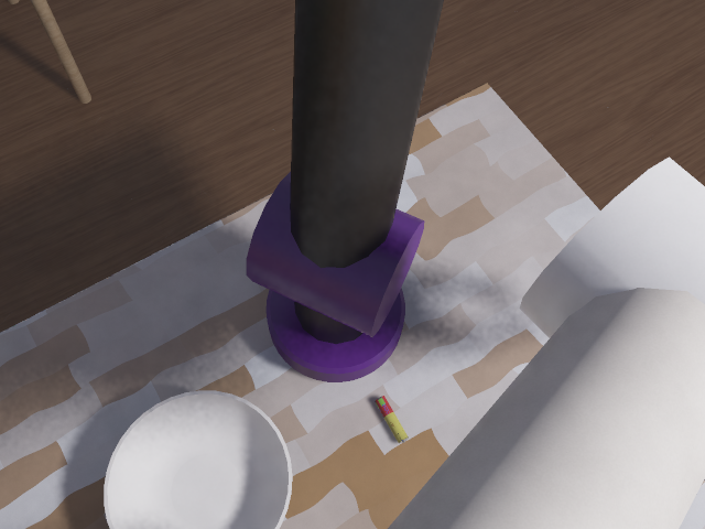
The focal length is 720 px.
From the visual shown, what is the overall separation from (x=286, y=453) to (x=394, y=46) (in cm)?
37.0

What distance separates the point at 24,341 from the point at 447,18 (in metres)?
1.45

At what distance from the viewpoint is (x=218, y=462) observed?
25.11 inches

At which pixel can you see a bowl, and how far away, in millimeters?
(199, 467), 635 millimeters

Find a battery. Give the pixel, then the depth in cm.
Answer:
(391, 420), 65.2 cm

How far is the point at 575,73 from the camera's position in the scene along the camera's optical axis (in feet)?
5.79

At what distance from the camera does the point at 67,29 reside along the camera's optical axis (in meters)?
1.78

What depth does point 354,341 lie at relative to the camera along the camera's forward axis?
2.157ft

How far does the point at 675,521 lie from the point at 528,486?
0.06m

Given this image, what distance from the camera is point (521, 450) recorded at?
0.804 ft

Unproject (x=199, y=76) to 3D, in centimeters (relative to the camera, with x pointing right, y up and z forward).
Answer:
(-36.5, 45.0, 173.0)

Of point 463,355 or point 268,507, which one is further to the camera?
point 463,355

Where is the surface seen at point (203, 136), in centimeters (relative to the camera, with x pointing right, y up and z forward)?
(-34.2, 29.4, 165.6)

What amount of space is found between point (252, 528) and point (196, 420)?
0.10 metres

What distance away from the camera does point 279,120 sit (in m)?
1.68

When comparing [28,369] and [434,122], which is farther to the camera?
[434,122]

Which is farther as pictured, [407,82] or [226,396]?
[226,396]

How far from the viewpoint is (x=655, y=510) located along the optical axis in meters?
0.24

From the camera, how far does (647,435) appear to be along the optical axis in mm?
252
